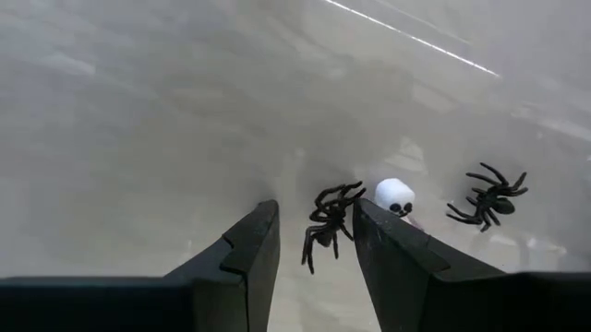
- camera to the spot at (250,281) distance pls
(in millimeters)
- Looks like 61 millimeters.
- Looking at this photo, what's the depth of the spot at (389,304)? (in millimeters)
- I'd estimate 79 millimeters.
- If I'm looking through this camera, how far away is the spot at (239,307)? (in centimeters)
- Looks like 5.3 centimeters.
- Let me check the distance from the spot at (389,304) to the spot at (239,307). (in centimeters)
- Looks like 4.5 centimeters.
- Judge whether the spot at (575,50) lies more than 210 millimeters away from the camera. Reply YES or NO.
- NO
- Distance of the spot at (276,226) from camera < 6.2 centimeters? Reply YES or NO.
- NO
